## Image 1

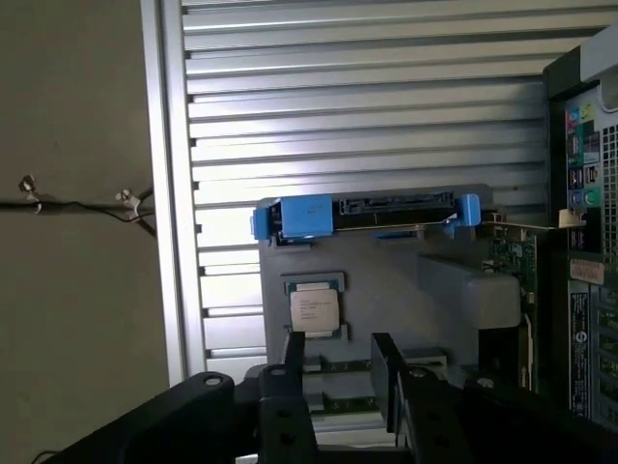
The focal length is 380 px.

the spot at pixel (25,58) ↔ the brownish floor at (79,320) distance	82.9 cm
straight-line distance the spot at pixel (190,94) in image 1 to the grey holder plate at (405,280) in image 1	25.8 cm
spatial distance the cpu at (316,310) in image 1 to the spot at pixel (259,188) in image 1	12.0 cm
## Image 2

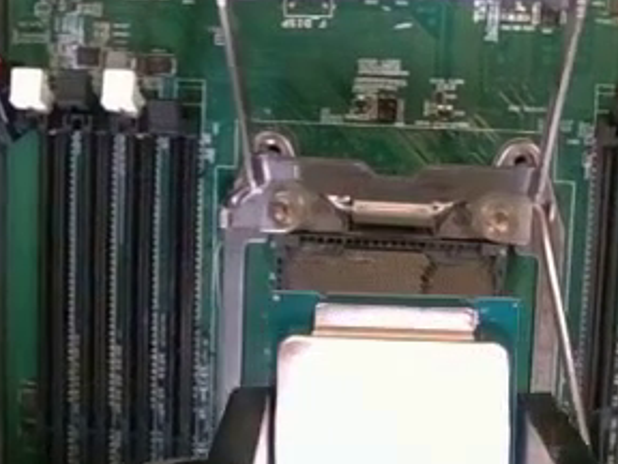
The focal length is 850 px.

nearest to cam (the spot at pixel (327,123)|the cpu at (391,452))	the cpu at (391,452)
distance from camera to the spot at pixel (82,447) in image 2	20.7 cm
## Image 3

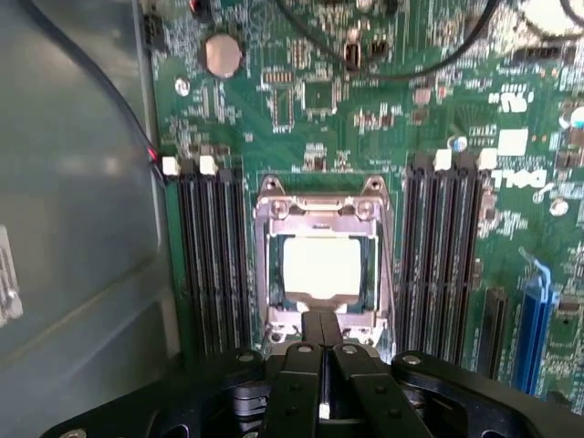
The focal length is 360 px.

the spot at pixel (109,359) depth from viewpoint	16.7 cm
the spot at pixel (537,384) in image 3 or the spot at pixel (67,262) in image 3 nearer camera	the spot at pixel (67,262) in image 3
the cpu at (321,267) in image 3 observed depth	20.1 cm
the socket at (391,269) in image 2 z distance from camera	18.9 cm
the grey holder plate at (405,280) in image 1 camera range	34.2 cm
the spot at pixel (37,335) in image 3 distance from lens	12.5 cm
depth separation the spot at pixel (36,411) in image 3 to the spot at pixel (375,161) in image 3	6.5 cm
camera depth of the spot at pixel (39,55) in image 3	12.3 cm
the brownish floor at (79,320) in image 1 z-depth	118.0 cm
